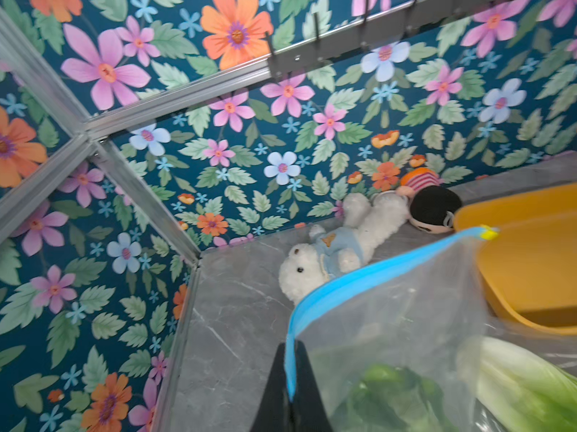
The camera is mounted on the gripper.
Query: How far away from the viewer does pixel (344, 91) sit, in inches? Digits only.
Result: 19.8
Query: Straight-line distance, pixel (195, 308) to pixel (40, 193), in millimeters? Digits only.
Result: 371
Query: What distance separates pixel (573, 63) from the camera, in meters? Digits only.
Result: 0.488
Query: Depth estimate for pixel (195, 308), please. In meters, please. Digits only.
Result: 0.615
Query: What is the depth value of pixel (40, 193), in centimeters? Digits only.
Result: 41.4
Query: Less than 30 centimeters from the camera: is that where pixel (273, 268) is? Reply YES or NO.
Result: NO
